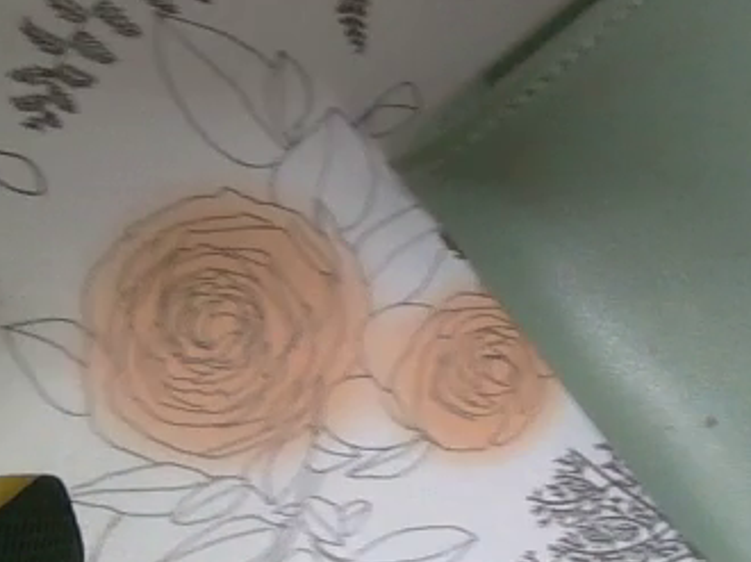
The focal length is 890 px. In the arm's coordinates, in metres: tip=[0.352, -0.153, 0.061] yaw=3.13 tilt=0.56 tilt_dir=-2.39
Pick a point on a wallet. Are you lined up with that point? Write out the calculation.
Wallet: at (706, 185)
Going straight down, the gripper lands at: (338, 395)
Gap right in the image: about 0.050 m
Gap up in the image: about 0.032 m
Image right, in the arm's axes = (cos(yaw), sin(yaw)) = (cos(3.13), sin(3.13)) = (-1.000, 0.012)
Image up, in the arm's axes = (-sin(yaw), cos(yaw)) = (-0.012, -1.000)
Move = gap right * image right + gap up * image up = 0.050 * (-1.000, 0.012) + 0.032 * (-0.012, -1.000) = (-0.050, -0.031) m
Goal = tip + move = (0.352, -0.153) + (-0.050, -0.031) = (0.302, -0.184) m
Distance to move = sqrt((-0.050)^2 + (-0.031)^2) = 0.059 m
Lined up (within 0.02 m)? 0.059 >= 0.02, so no
